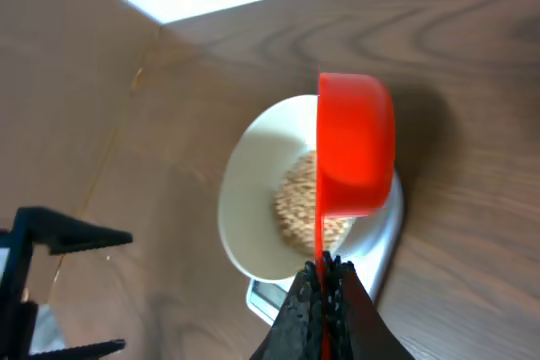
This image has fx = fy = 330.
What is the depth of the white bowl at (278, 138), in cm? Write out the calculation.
Physical size ≈ 16.3 cm
Edges: (259, 280), (271, 107)
Size in the image = √((271 - 259)² + (280 - 107)²) = 173 px
Distance = focal length · physical size / size in the image = 330 · 16.3 / 173 = 31.1 cm
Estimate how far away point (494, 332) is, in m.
0.247
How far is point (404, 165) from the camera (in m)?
0.331
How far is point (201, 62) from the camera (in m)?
0.675
